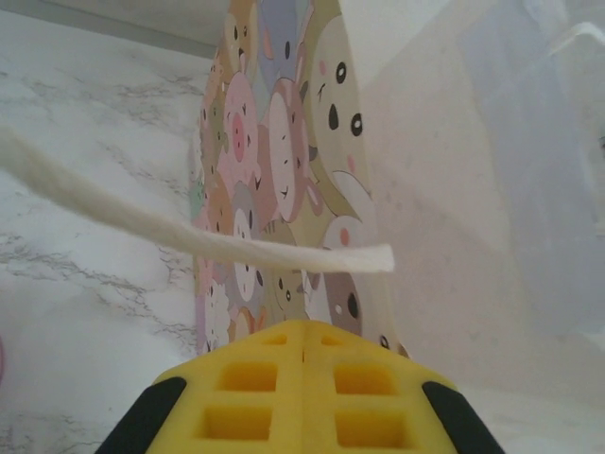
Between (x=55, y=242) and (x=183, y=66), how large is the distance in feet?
0.675

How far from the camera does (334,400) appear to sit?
0.194 feet

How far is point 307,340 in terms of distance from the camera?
7.9 centimetres

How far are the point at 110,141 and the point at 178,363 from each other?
0.200m

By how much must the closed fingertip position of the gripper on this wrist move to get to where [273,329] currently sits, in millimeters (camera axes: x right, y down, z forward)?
(-7, -6, -11)

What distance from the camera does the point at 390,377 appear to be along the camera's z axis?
2.63 inches

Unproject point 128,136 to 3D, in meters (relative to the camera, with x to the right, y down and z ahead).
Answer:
(-0.155, -0.080, 0.330)

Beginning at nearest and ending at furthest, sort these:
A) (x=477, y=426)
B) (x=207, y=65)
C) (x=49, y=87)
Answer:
(x=477, y=426) < (x=49, y=87) < (x=207, y=65)

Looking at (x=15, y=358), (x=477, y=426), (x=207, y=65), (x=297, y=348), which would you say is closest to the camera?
(x=477, y=426)

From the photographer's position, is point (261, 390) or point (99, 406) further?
point (99, 406)

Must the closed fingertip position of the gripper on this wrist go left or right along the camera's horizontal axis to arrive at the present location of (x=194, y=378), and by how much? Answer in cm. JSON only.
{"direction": "left", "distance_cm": 2.0}

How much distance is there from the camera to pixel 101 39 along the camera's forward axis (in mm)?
341

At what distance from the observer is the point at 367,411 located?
5.8cm

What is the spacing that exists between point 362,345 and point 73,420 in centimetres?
28.3

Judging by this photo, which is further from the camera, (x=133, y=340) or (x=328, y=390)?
(x=133, y=340)

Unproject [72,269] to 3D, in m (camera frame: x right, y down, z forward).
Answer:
(-0.179, 0.034, 0.287)

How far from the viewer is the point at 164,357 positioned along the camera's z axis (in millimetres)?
299

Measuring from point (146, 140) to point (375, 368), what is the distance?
325 millimetres

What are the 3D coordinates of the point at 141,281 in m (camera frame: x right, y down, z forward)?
(-0.133, 0.046, 0.306)

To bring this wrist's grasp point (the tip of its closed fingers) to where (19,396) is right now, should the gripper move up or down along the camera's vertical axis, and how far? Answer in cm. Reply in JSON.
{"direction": "down", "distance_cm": 9.0}

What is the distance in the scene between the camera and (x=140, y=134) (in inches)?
13.20

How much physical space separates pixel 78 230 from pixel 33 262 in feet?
0.126

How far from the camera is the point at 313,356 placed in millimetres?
73

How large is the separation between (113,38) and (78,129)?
101mm

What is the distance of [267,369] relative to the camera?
0.232 ft

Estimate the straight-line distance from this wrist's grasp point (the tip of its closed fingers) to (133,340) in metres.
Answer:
0.247

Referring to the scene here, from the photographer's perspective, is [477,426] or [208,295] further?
[208,295]
